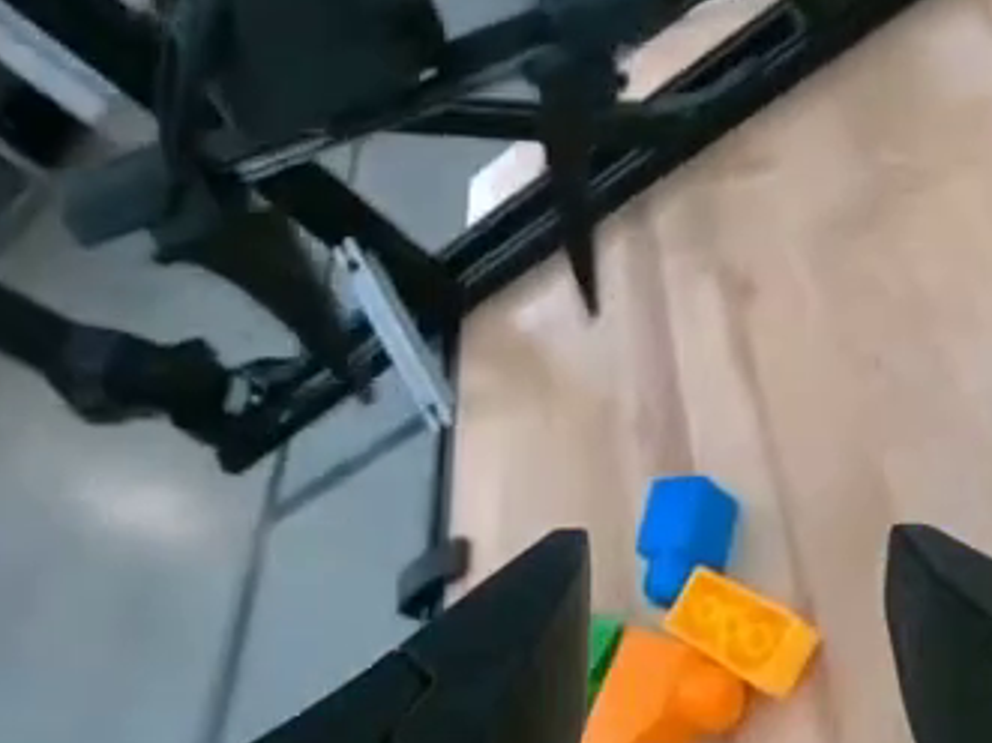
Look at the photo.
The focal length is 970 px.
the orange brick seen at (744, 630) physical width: 3.1 centimeters
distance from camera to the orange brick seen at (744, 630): 40.5 centimeters
